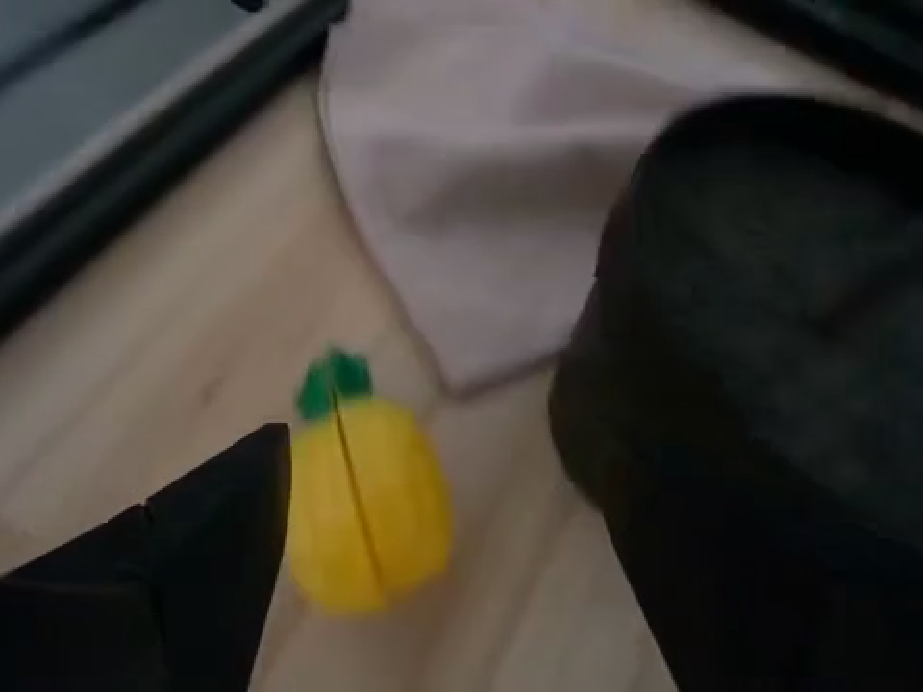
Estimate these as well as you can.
**Question:** Which way must you shift to be aligned with the yellow plastic pineapple at (370, 535): left or right?
**Answer:** Left

**Question:** which way in the cam pic up or down so the jaws face the yellow plastic pineapple at (370, 535)
**Answer:** Down

**Question:** What distance along the pointing axis separates the jaws from the yellow plastic pineapple at (370, 535)?
**Answer:** 3.0 cm

